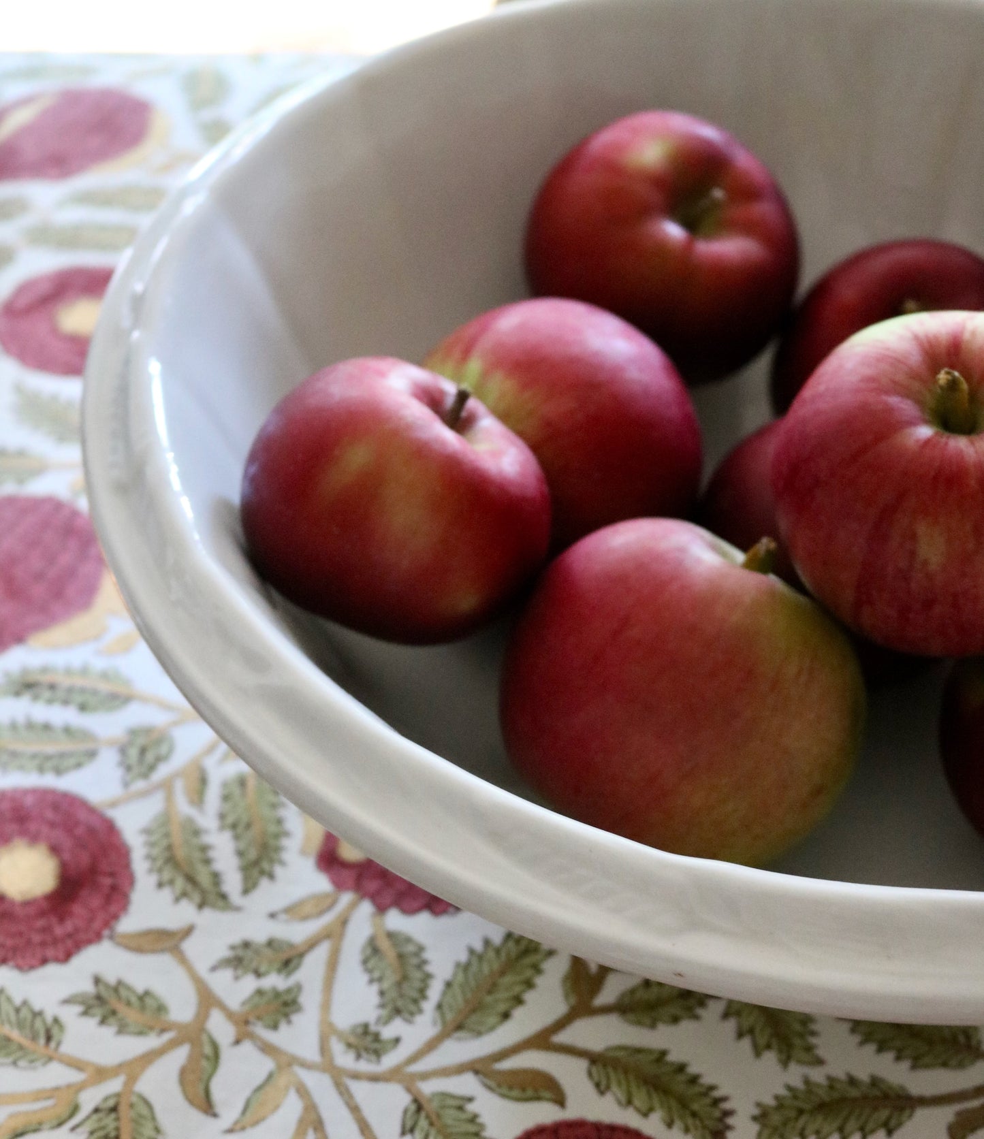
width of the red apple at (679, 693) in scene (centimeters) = 7.4
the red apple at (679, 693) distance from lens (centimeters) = 35.4
